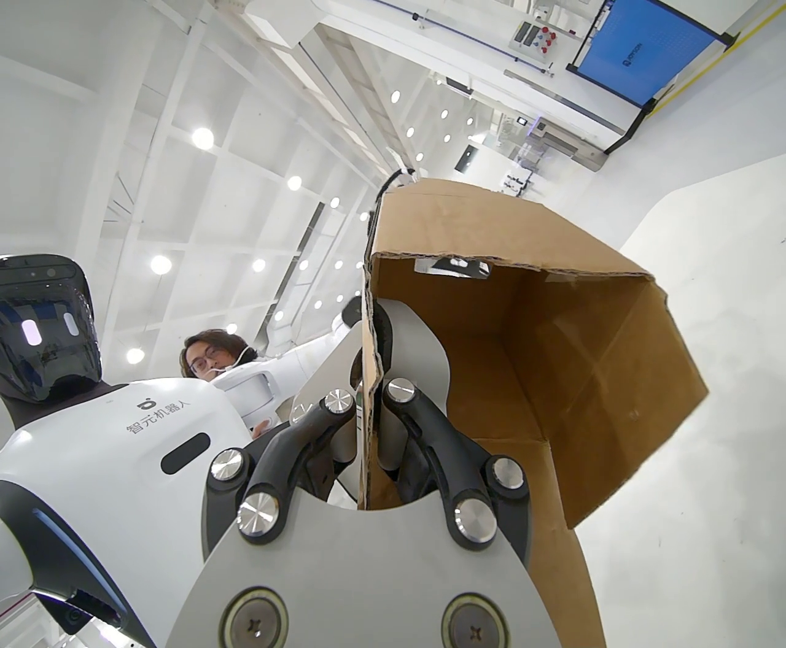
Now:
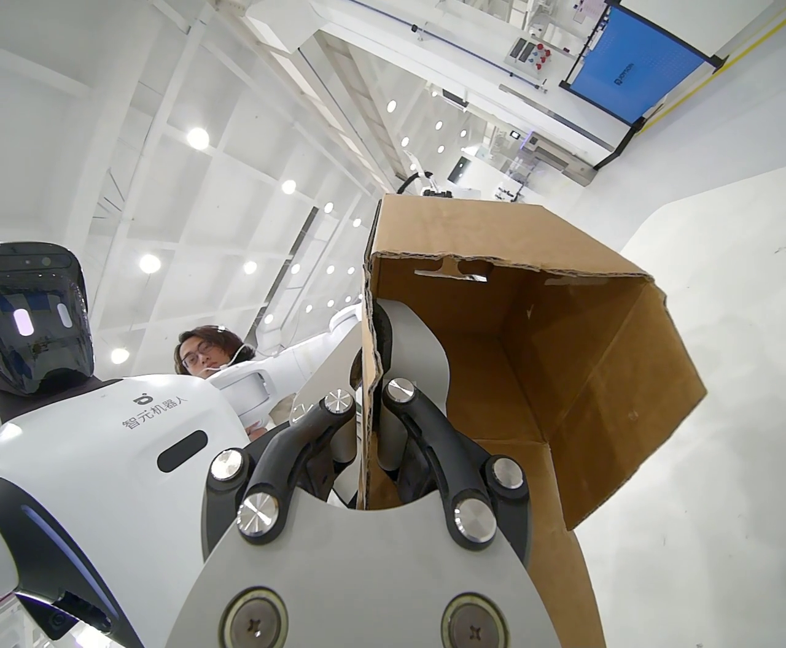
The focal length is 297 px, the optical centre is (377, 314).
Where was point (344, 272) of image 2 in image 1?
[352, 266]
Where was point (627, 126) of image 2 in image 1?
[638, 108]
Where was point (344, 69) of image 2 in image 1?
[346, 62]
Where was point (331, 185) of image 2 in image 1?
[337, 180]
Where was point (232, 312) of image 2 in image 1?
[243, 309]
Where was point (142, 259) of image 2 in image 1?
[153, 261]
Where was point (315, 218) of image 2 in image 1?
[321, 214]
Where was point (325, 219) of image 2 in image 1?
[331, 214]
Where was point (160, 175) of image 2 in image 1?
[167, 177]
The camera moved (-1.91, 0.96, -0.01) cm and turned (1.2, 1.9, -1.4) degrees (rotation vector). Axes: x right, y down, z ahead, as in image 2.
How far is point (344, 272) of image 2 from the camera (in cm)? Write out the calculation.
In image 1: (352, 266)
Lens distortion: small
Corrected for the turn = (352, 266) rotated by (-1.2, -1.9, 1.4) degrees = (343, 271)
Disparity in x = 343 - 344 = -1 px, too small to triangulate
Estimated depth ~ 616.8 cm
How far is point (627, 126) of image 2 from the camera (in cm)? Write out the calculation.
In image 1: (638, 108)
Lens distortion: too large to triangulate
Estimated depth ~ 310.3 cm
